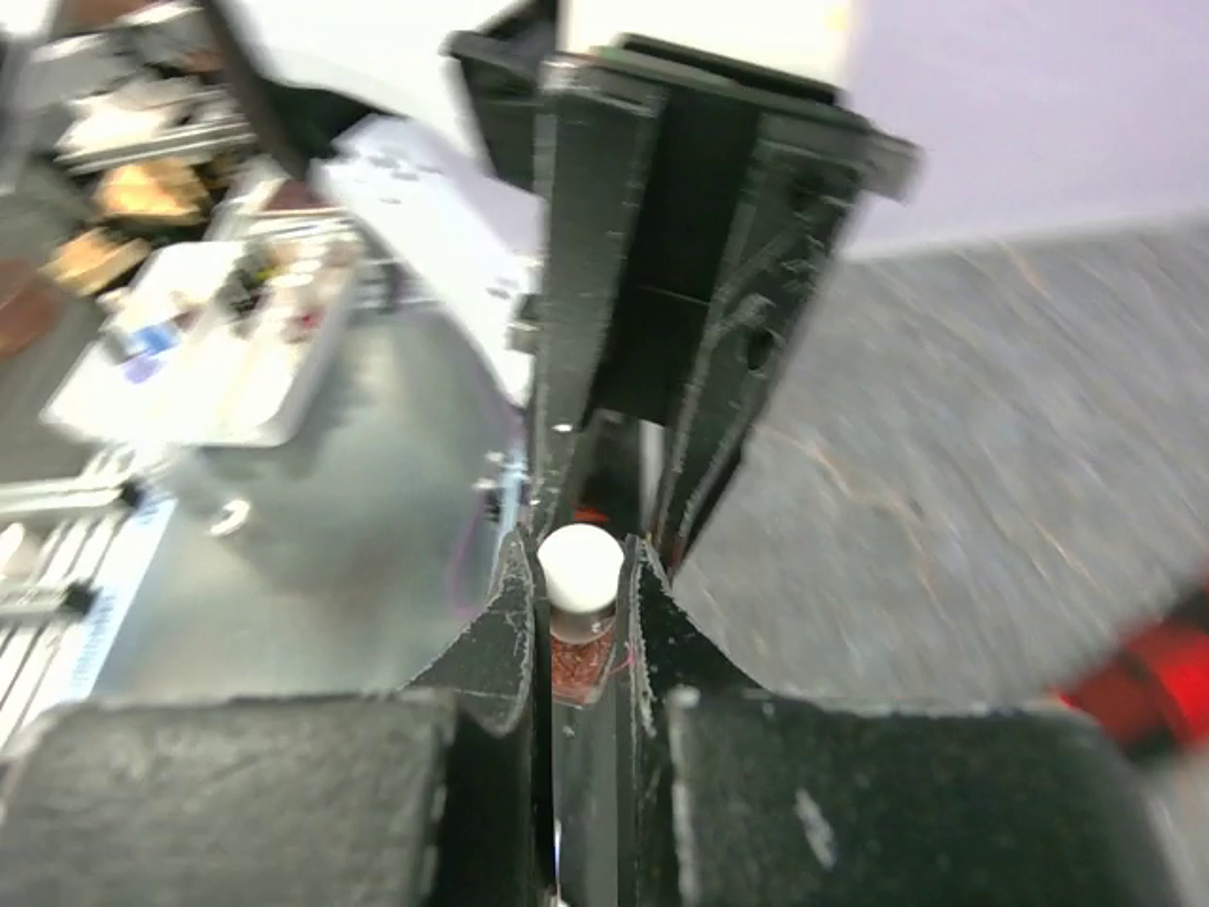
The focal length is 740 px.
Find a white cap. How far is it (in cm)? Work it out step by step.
Position in the image: (580, 558)
Opposite edges: (543, 569), (620, 569)
Span in the image = 620 − 543 = 77 px
Real span ≈ 1.3 cm
Depth = focal length × real span ÷ span in the image = 740 × 1.3 ÷ 77 = 12.5 cm
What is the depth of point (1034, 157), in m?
0.68
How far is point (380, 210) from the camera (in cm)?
45.4
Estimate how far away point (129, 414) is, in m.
0.74
